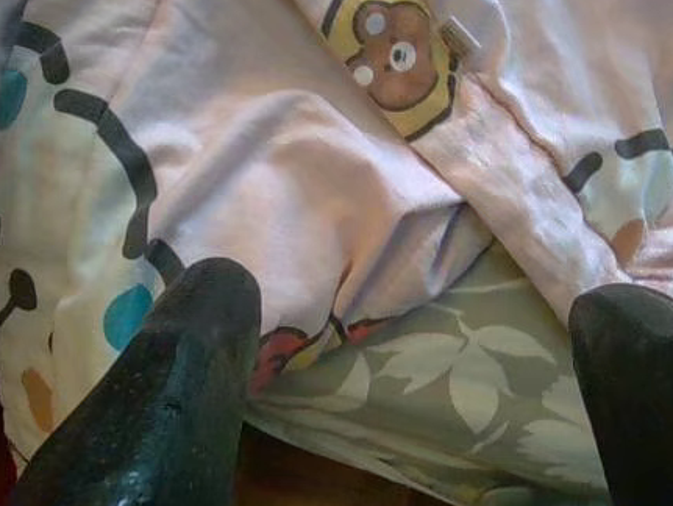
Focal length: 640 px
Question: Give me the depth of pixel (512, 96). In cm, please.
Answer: 28.8 centimeters

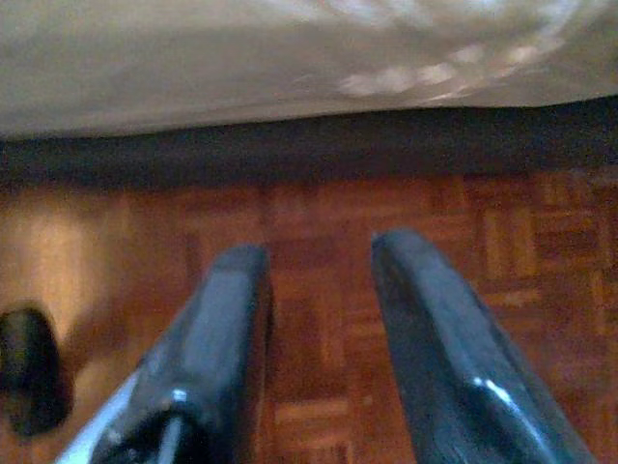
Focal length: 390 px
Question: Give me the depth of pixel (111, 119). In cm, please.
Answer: 37.9 centimeters

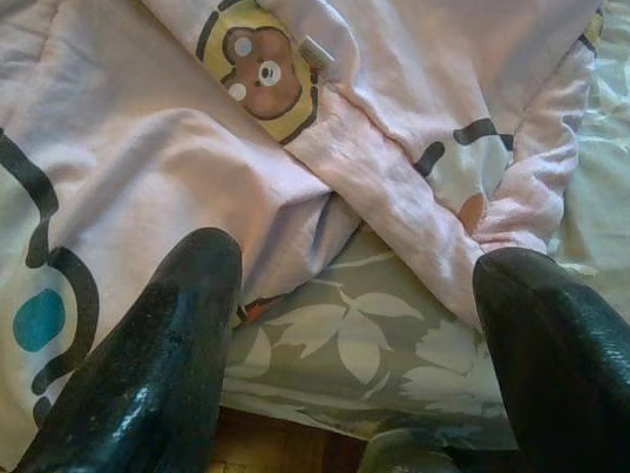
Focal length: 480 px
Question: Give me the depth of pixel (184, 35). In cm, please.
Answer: 23.5 centimeters

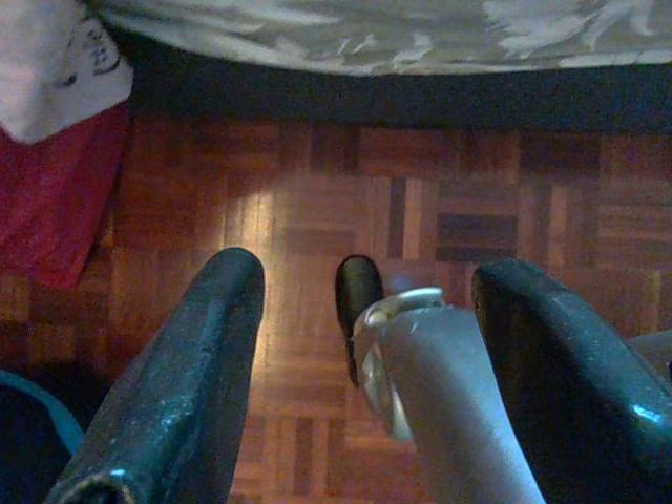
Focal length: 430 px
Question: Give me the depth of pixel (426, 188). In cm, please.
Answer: 65.0 centimeters

